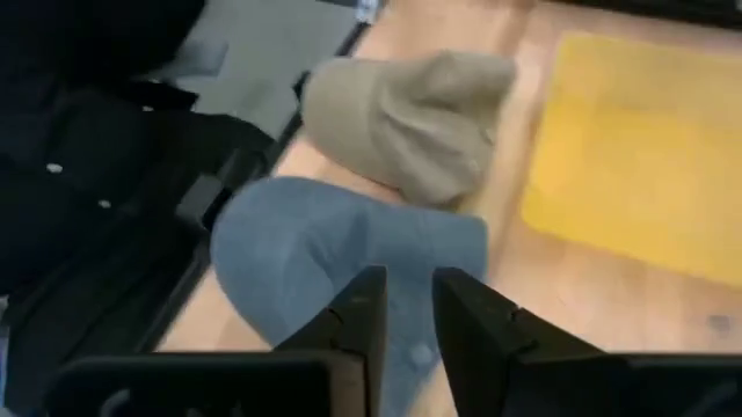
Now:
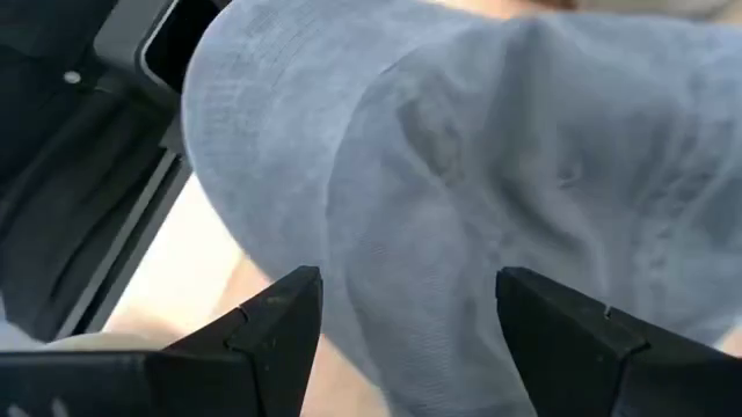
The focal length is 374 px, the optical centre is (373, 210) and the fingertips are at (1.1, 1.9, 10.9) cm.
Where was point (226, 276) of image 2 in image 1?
[224, 324]
